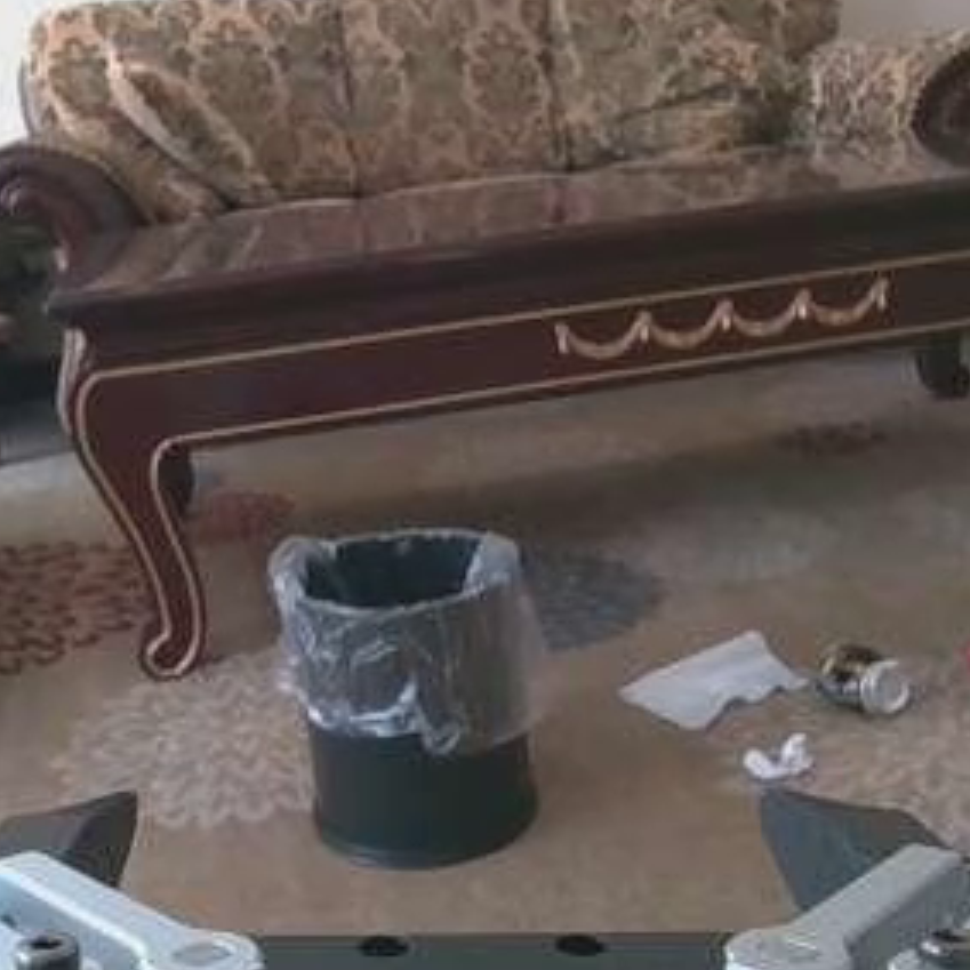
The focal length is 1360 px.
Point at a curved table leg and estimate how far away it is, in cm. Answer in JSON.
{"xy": [944, 371], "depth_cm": 262.2}
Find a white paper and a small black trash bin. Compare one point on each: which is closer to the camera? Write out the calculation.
White paper: pixel (738, 670), depth ~ 156.4 cm
Small black trash bin: pixel (413, 625), depth ~ 120.2 cm
Depths: 120.2 < 156.4
Closer: small black trash bin
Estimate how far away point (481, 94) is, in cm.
336.9
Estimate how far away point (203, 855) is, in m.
1.345
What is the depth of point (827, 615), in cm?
172.5
